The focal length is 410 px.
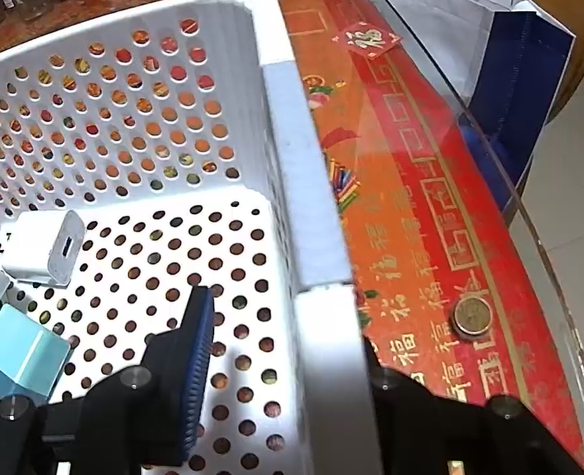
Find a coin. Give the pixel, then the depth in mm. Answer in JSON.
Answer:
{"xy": [471, 316], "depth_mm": 191}

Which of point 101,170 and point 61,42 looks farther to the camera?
point 101,170

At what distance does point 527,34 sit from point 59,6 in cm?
67.5

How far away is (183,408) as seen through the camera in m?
0.078

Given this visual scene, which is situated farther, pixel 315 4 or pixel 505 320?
pixel 315 4

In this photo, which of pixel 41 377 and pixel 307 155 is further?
pixel 41 377

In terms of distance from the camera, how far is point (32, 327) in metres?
0.167

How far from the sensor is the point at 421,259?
0.708 feet

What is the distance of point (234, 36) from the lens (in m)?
0.158

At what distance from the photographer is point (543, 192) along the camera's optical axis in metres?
1.144

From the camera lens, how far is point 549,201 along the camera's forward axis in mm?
1125

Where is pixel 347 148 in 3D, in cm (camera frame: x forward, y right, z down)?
(26.4, 3.7, -5.8)

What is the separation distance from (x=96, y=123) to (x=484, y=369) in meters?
0.237

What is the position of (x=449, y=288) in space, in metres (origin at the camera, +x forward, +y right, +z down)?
(0.205, 0.084, 0.028)

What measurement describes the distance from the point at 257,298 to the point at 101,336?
0.085 m

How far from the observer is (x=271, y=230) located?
0.221 meters

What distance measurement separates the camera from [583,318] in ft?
3.022

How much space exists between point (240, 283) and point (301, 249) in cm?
13.2

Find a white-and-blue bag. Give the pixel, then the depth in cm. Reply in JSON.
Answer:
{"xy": [473, 17], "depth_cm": 39.2}
